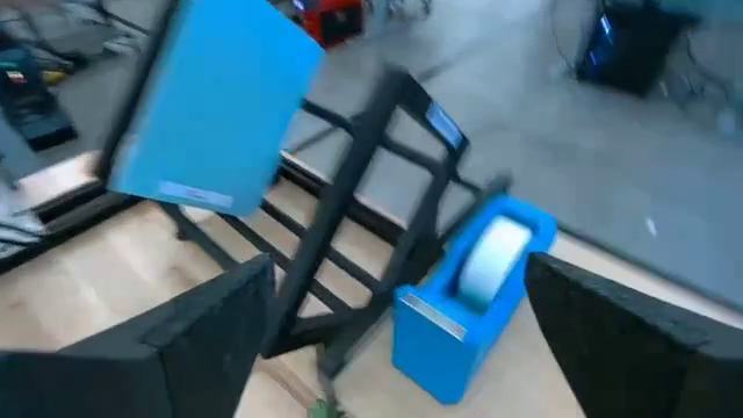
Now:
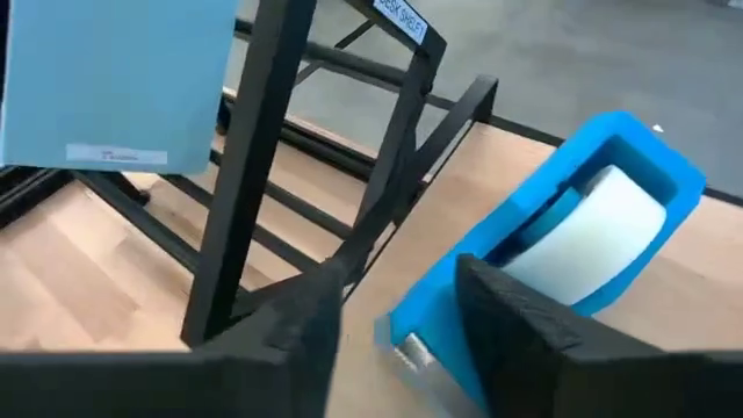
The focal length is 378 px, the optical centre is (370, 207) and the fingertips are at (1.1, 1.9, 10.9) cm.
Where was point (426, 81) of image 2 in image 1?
[454, 171]
